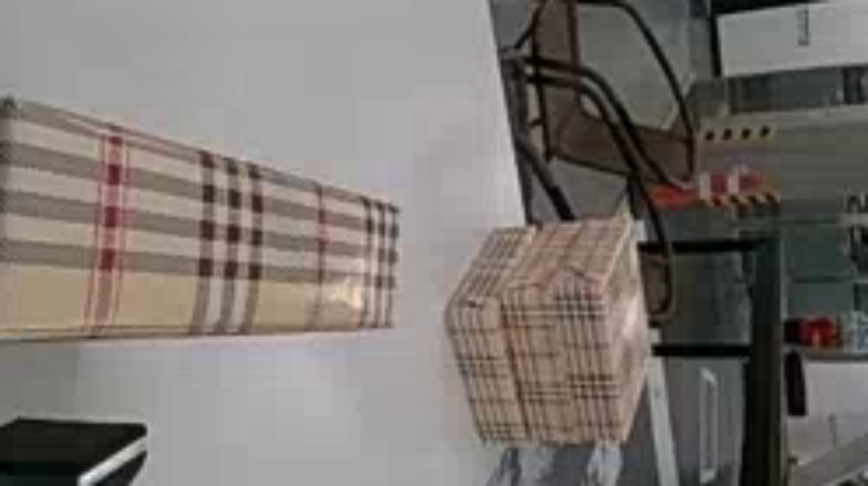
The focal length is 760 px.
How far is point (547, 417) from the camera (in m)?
0.453
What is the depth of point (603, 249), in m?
0.458
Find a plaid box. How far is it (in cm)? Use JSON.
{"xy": [180, 243], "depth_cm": 11.6}
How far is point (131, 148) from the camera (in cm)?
10.9
